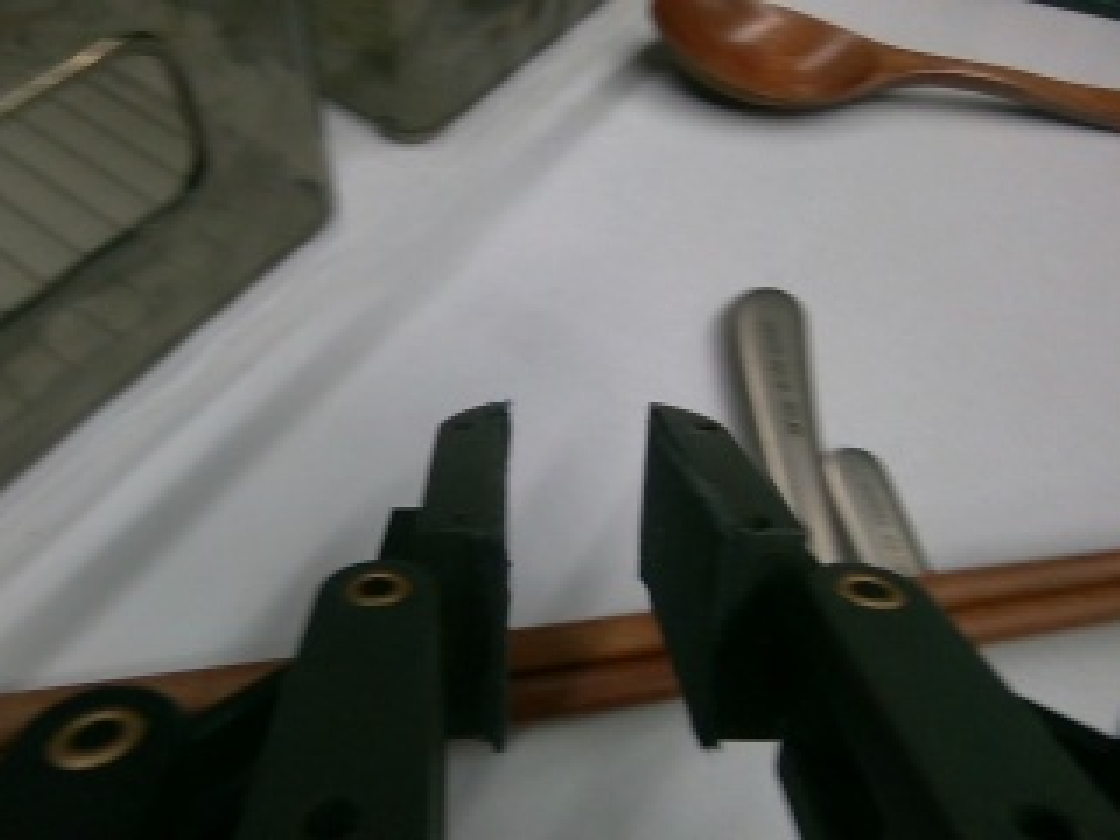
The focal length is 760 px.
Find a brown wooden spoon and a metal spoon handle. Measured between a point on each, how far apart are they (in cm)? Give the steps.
Brown wooden spoon: pixel (771, 57), depth ≈ 20.0 cm
Metal spoon handle: pixel (764, 313), depth ≈ 16.5 cm
Gap across the image ≈ 7.4 cm
Depth gap = 20.0 − 16.5 = 3.5 cm
Straight-line distance = √(gap across the image² + depth gap²) = √(7.4² + 3.5²) = 8.2 cm
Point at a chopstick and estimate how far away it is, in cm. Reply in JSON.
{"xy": [589, 666], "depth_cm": 12.1}
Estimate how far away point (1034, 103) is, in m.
0.212
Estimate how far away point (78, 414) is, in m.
0.145
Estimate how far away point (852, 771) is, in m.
0.063
